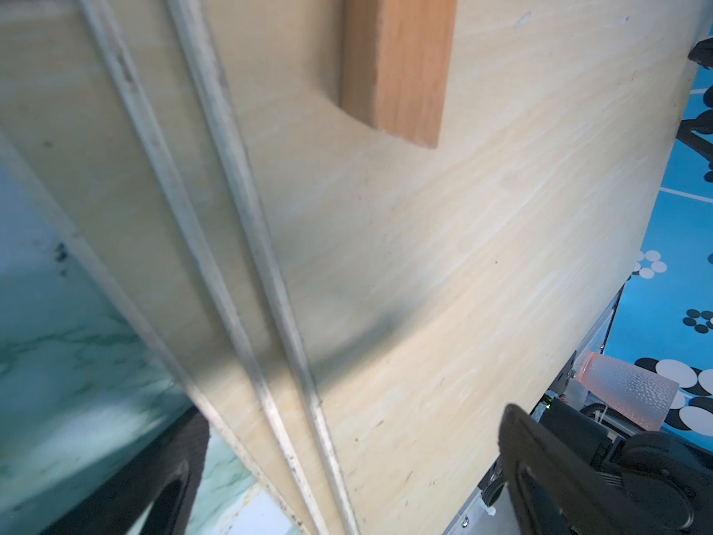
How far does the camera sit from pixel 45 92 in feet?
0.157

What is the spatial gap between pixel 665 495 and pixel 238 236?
0.373 metres

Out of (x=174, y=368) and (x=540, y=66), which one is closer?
(x=174, y=368)

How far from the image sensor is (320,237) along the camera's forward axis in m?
0.085

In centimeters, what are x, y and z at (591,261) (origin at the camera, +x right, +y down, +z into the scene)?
(21.5, -0.6, 28.1)

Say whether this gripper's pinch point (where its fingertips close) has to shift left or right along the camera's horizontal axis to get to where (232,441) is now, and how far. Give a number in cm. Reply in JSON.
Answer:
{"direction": "left", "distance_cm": 3.8}

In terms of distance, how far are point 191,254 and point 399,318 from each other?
7.7 cm

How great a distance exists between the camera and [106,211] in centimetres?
5.9

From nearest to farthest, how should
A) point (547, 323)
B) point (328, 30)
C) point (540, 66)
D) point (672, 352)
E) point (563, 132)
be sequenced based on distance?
point (328, 30) < point (540, 66) < point (563, 132) < point (547, 323) < point (672, 352)

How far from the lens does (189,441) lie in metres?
0.087

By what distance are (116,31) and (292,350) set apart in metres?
0.084

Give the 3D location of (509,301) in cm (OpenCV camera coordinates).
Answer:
(8.7, 1.8, 17.4)

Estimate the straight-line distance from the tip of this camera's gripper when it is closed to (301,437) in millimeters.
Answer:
33

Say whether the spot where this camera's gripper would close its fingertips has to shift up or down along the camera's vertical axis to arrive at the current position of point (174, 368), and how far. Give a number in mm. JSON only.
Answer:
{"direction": "up", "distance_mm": 21}

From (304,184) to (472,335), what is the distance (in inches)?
4.85

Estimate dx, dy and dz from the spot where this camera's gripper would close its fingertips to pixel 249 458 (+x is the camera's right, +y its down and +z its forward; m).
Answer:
(-0.035, 0.016, 0.009)

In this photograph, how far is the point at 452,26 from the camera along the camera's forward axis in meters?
0.065

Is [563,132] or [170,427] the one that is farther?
[563,132]

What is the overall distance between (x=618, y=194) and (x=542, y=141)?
19.4 centimetres

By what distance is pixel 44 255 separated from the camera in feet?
0.190

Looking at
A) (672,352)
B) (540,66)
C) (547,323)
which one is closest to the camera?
(540,66)

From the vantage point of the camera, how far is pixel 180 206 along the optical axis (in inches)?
2.57

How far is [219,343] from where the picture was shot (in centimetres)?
8.5

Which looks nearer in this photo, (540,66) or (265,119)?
(265,119)

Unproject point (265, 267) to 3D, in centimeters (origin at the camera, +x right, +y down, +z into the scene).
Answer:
(-2.5, 0.0, 8.2)

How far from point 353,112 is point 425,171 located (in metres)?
0.035

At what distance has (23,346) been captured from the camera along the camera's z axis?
0.199ft
